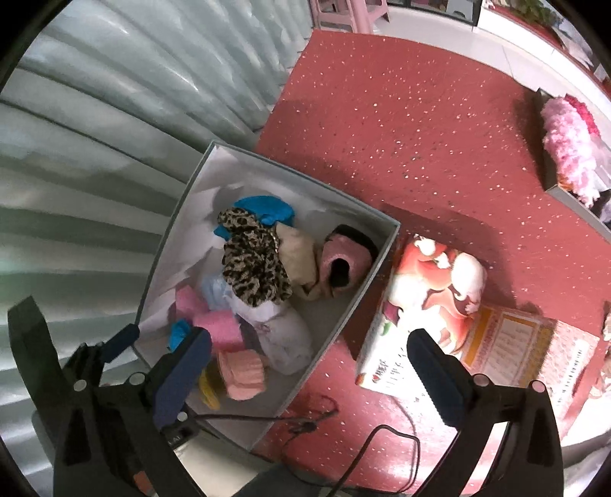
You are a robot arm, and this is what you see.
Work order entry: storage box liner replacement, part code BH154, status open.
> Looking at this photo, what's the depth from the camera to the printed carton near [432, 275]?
175 millimeters
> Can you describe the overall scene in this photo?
A robot's or hand-held gripper's black jaws reach over a red speckled surface beside a wavy, silvery-grey sheet. An open box holds a jumble of small fabric items in several colours, and printed packages lie next to it. Black cables run across the lower part of the view, and something pink and fluffy sits in another container at the right.
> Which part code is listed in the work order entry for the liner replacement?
The part code listed is BH154.
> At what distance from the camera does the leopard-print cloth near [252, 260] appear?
234 millimeters
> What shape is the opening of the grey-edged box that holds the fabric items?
The box's opening is rectangular.
